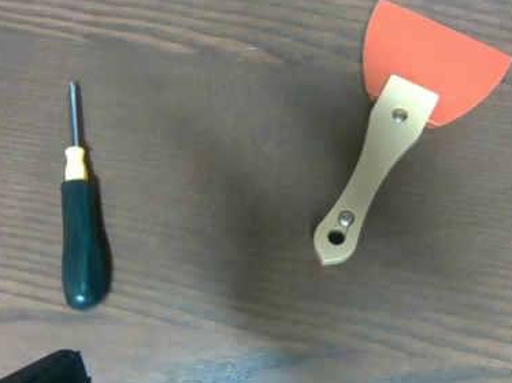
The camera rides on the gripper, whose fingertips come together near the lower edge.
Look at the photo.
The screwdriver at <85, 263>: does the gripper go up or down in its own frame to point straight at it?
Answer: down
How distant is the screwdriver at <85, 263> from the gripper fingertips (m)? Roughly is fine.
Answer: 0.20 m
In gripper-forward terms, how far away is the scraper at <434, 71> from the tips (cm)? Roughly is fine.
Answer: 23 cm
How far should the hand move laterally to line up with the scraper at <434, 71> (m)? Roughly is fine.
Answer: right by 0.08 m
